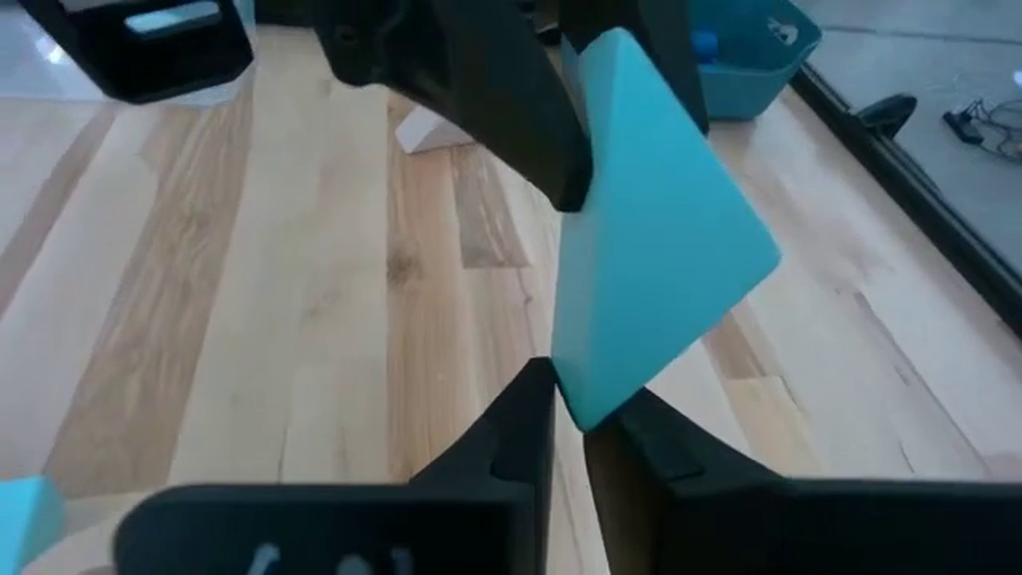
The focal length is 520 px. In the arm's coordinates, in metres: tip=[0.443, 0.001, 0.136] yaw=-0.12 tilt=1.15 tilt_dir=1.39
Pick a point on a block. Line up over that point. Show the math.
Block: pixel (641, 240)
Where the gripper would land: (568, 375)
Offset right in the picture ~ 0.005 m
Offset up in the picture ~ 0.001 m
Picture right, in the arm's axes = (cos(yaw), sin(yaw)) = (cos(-0.12), sin(-0.12)) = (0.993, -0.120)
Picture up, in the arm's axes = (-sin(yaw), cos(yaw)) = (0.120, 0.993)
Move = offset right * picture right + offset up * picture up = 0.005 * (0.993, -0.120) + 0.001 * (0.120, 0.993) = (0.005, 0.000) m
New position = tip + move = (0.443, 0.001) + (0.005, 0.000) = (0.448, 0.001) m
Distance to move = sqrt(0.005**2 + 0.000**2) = 0.005 m
Lined up to begin with (within 0.02 m)? 0.005 < 0.02, so yes
